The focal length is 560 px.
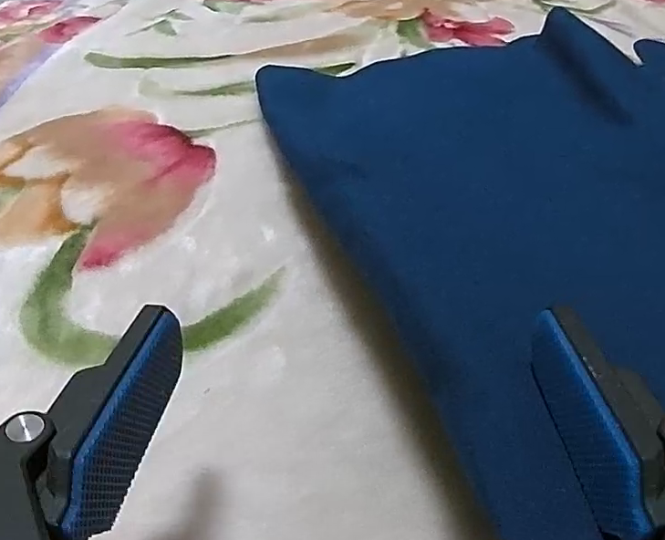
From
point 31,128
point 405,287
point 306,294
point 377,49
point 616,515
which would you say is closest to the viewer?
point 616,515

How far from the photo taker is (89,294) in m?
0.19

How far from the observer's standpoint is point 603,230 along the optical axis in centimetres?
19.4

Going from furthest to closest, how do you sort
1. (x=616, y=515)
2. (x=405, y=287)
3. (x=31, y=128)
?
(x=31, y=128), (x=405, y=287), (x=616, y=515)

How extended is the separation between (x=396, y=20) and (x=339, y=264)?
0.33m

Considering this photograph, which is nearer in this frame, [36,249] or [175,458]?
[175,458]

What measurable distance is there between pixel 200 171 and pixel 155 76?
13.6 cm

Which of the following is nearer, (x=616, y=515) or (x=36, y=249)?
(x=616, y=515)

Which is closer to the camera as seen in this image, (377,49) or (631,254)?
(631,254)

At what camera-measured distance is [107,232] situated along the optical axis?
0.732 feet

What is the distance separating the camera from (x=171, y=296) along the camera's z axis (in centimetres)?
19.6

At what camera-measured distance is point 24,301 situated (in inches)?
7.45

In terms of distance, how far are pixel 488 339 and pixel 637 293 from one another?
0.06m

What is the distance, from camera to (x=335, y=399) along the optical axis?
6.37 inches

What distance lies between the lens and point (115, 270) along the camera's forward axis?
205 millimetres

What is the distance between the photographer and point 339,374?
16.9 centimetres

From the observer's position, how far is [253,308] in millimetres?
192

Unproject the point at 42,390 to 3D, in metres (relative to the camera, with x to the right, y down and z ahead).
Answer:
(-0.090, 0.041, 0.158)

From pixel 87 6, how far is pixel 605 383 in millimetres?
619

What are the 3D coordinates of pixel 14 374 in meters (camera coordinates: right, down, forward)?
(-0.103, 0.038, 0.162)

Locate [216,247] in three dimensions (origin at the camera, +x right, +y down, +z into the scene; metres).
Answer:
(-0.045, -0.008, 0.217)

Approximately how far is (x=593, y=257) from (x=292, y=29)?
0.33 meters

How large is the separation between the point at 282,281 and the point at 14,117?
23.4cm
